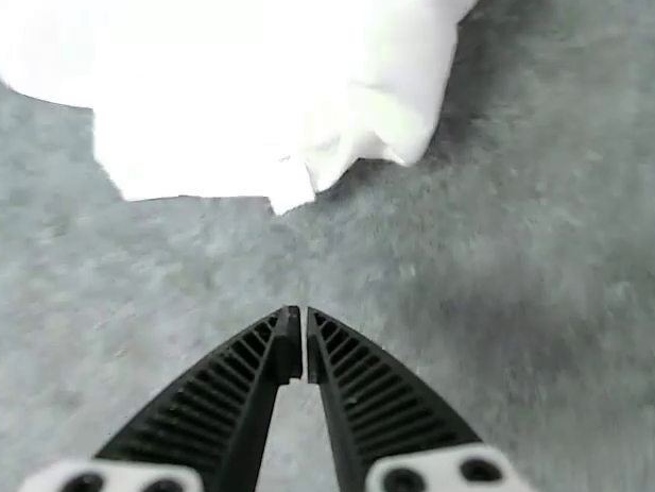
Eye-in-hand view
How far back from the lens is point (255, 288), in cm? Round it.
18 centimeters.
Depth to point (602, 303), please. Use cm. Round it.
18 centimeters.
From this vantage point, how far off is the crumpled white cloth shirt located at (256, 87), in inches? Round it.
7 inches.
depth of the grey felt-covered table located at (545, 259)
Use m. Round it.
0.18 meters.
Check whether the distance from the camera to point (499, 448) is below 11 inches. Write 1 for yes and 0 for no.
1
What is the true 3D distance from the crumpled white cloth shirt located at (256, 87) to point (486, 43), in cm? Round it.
8 centimeters.
